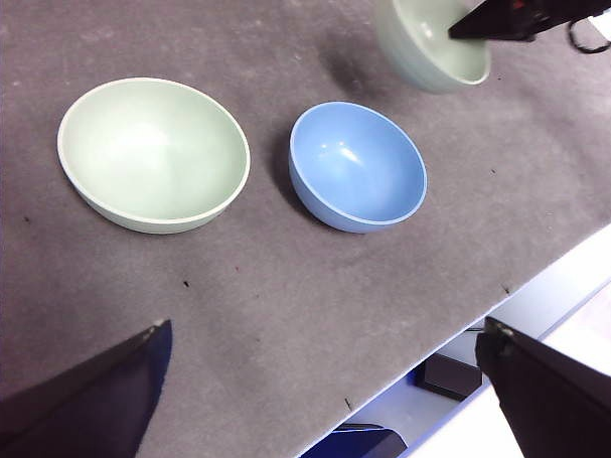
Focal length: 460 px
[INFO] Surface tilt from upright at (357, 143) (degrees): 39
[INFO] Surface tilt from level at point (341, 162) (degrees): 17
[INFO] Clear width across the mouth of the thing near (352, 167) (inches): 5.2
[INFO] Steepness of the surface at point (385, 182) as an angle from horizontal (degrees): 44
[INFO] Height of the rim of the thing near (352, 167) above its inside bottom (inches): 2.0
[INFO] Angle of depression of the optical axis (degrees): 55
